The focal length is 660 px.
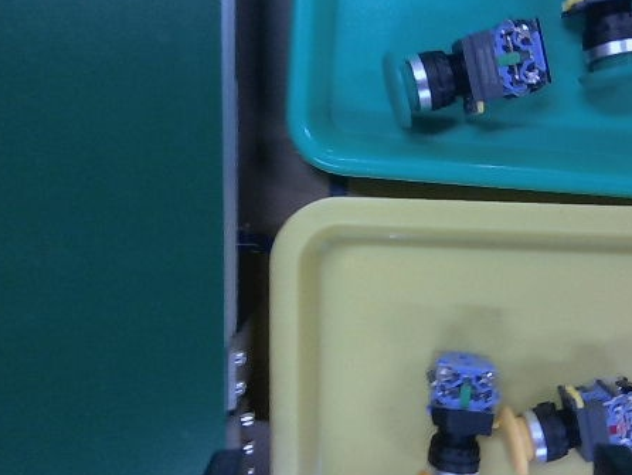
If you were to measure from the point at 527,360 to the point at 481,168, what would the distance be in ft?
0.413

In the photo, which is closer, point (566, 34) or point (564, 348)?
point (566, 34)

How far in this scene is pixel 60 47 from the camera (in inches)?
12.48

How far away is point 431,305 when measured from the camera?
379 mm

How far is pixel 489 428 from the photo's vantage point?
1.134 feet

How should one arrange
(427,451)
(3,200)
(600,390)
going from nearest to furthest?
(3,200) < (600,390) < (427,451)

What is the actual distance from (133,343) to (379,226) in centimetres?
13.8

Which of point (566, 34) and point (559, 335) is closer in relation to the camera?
point (566, 34)

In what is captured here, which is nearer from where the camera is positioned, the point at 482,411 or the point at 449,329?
the point at 482,411

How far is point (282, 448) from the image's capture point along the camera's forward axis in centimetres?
36.0

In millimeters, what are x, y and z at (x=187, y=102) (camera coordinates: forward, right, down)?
(316, -60, -63)

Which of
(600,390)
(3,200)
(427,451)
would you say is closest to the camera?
(3,200)

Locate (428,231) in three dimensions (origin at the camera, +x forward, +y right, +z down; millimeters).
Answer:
(339, 58, -3)

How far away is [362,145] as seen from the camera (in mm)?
350

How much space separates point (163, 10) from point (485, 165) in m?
0.172

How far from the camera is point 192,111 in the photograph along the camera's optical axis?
31.7cm

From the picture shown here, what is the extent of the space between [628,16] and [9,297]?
0.339 metres

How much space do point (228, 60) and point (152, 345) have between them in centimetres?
14.7

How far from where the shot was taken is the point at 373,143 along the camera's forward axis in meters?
0.354

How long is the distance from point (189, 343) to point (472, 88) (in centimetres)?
19.0

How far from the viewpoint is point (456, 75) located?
32.2 cm

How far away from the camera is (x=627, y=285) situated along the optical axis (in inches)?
14.56

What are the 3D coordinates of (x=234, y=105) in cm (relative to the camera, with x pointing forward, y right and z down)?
(32.0, -3.9, -6.3)
